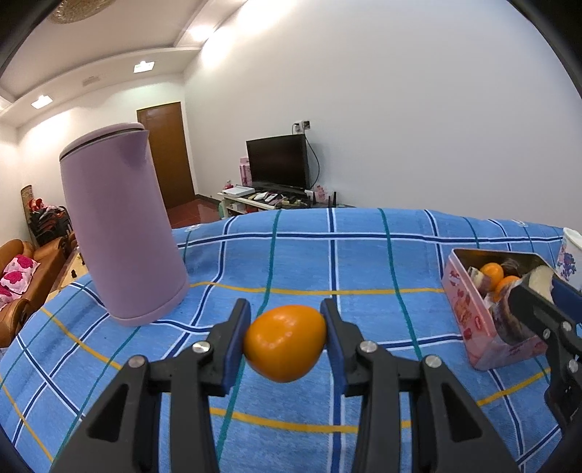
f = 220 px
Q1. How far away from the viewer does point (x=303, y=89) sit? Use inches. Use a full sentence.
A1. The scene depth at point (x=303, y=89) is 57.5 in.

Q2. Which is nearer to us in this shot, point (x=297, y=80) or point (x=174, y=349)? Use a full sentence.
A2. In the comparison between point (x=297, y=80) and point (x=174, y=349), the closer to the camera is point (x=174, y=349).

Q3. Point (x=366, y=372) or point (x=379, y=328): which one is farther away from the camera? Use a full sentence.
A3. Of the pair point (x=366, y=372) and point (x=379, y=328), the one farther out is point (x=379, y=328).

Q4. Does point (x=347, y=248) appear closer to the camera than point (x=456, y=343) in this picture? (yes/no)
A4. no

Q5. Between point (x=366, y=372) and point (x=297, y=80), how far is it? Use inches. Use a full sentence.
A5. The Euclidean distance from point (x=297, y=80) to point (x=366, y=372) measures 78.9 in.

